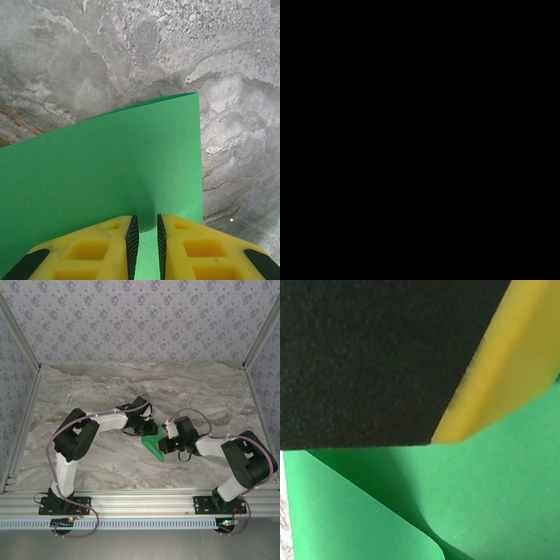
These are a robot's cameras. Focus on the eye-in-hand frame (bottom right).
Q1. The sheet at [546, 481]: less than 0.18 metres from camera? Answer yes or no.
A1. Yes

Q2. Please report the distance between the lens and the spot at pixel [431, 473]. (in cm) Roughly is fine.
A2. Around 10 centimetres

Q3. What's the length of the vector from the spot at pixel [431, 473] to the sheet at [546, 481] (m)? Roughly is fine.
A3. Around 0.03 metres

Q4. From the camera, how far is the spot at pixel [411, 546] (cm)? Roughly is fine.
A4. Around 10 centimetres

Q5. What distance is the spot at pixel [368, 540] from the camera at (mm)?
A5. Around 110 millimetres

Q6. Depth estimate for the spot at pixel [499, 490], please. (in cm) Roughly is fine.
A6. Around 9 centimetres

